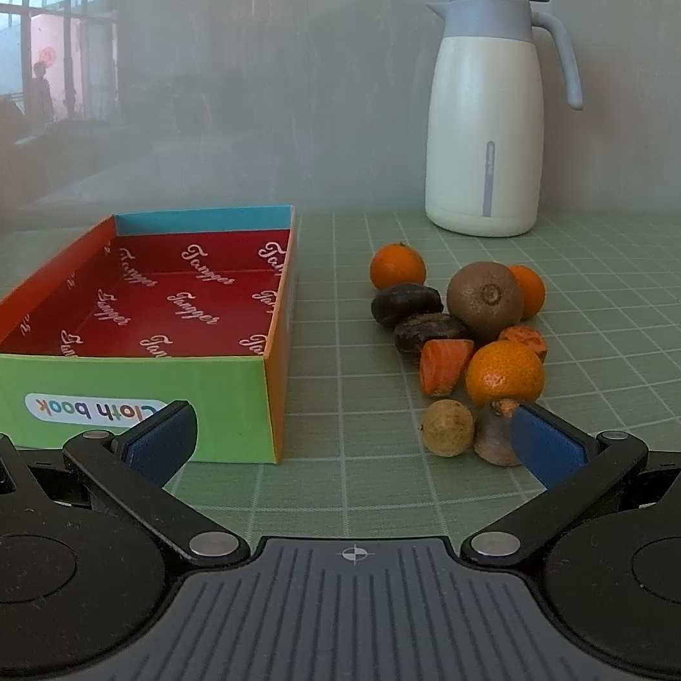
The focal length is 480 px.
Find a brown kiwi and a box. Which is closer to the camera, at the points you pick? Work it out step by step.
Brown kiwi: at (485, 300), depth: about 26.8 cm
Box: at (157, 308), depth: about 34.2 cm
Comparison: 26.8 < 34.2
Closer to the camera: brown kiwi
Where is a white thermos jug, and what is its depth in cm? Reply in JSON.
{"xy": [485, 120], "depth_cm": 44.5}
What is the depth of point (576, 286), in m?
0.380
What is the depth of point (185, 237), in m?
0.395
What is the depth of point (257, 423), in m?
0.192
